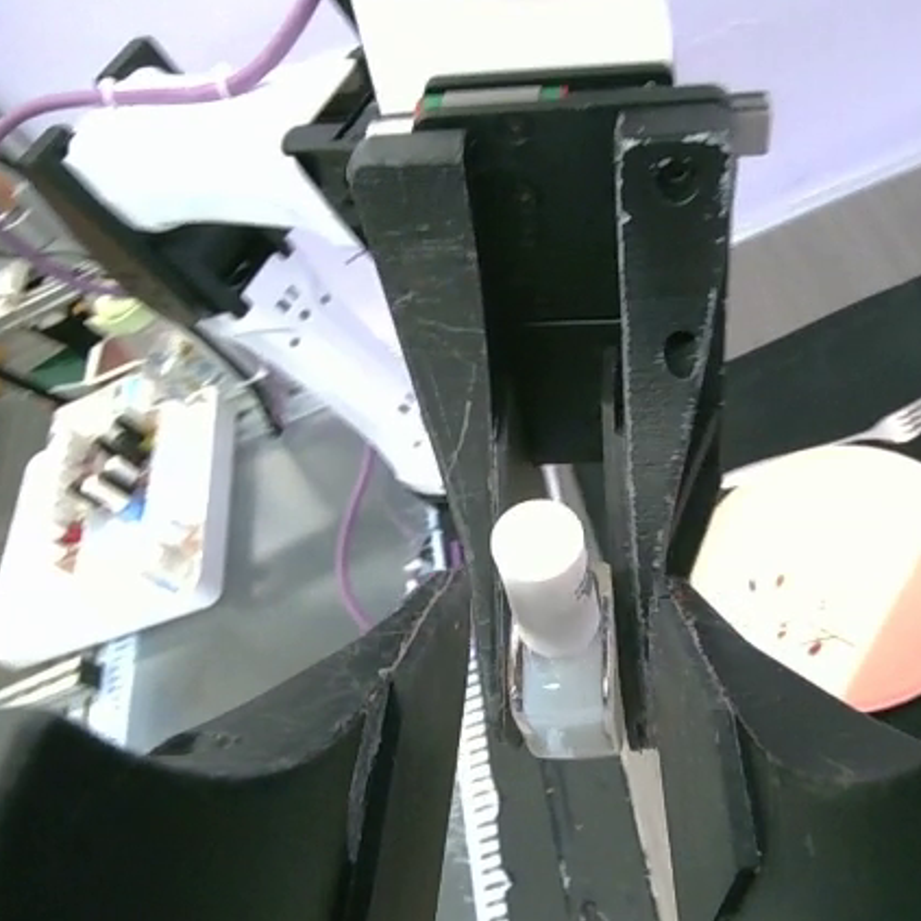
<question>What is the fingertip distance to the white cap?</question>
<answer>12 mm, roughly.</answer>
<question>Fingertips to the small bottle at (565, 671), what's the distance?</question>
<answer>About 21 mm.</answer>
